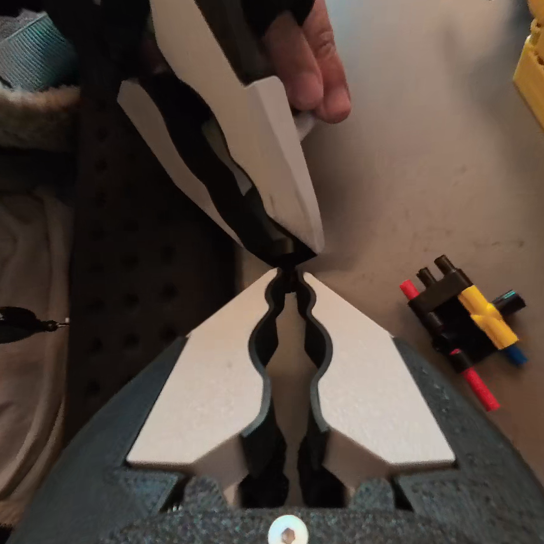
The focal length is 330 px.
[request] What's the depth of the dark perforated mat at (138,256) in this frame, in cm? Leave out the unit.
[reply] 18.3
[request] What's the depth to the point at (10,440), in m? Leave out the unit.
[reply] 0.211
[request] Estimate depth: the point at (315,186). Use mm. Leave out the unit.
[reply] 173
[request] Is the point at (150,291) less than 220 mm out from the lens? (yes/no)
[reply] Yes.
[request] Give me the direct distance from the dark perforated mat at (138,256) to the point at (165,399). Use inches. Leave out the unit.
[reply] 4.8
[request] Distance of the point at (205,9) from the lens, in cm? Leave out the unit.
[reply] 10.6
